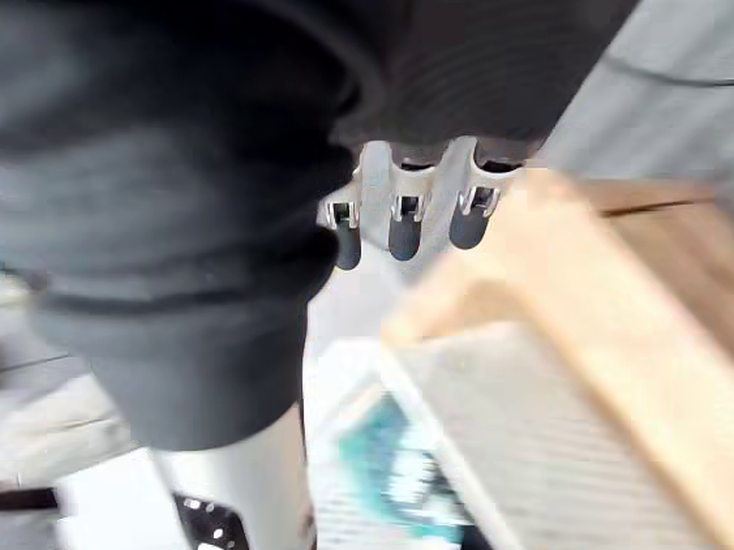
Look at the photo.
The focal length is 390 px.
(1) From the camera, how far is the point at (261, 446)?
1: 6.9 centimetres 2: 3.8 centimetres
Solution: 1
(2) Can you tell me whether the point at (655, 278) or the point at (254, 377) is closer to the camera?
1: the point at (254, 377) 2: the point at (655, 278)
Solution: 1
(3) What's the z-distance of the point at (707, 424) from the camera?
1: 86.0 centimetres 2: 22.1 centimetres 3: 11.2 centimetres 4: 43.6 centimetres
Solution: 2
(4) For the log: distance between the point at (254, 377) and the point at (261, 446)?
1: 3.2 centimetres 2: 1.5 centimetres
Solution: 2
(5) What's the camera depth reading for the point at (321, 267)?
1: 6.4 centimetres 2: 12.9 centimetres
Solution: 1
